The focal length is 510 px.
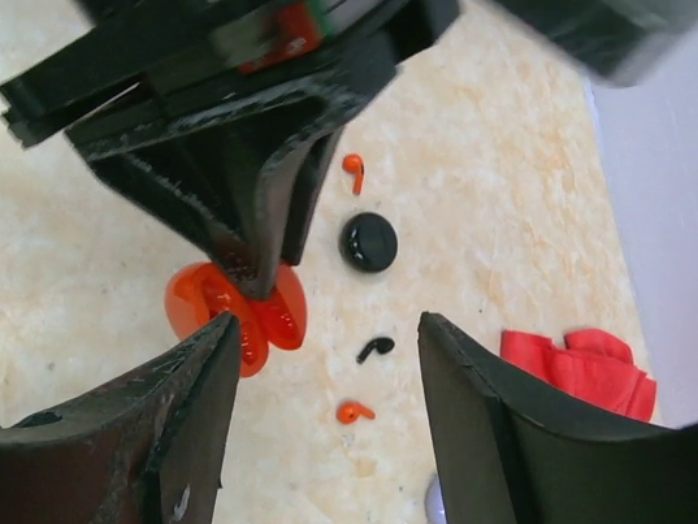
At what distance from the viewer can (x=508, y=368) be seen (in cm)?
10.2

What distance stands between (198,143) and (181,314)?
0.074 metres

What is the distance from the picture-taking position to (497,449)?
0.081 meters

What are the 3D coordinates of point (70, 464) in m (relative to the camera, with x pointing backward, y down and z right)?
(-0.055, 0.022, -0.030)

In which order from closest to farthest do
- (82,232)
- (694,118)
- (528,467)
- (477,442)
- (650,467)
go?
(650,467), (528,467), (477,442), (82,232), (694,118)

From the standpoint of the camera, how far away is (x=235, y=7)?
0.082m

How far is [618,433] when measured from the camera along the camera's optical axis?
0.062m

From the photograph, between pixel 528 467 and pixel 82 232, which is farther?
pixel 82 232

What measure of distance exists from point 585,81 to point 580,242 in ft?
0.737

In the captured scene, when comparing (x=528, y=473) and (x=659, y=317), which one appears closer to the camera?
(x=528, y=473)

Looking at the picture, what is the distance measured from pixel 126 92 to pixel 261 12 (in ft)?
0.183

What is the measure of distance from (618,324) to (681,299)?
75 mm

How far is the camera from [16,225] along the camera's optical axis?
0.285m

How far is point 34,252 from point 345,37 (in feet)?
0.883

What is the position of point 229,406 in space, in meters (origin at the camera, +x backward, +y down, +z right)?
(-0.137, 0.039, -0.032)

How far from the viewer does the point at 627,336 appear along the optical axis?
59.7 cm

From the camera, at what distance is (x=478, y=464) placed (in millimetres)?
91

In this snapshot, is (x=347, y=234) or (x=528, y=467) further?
(x=347, y=234)

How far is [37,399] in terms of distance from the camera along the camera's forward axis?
0.276 meters

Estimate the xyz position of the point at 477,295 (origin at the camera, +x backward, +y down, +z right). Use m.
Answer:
(-0.473, 0.031, 0.119)

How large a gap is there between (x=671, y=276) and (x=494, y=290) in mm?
254

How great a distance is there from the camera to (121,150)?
5.18 inches

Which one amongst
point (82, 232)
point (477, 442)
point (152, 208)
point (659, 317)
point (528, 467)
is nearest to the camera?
point (528, 467)
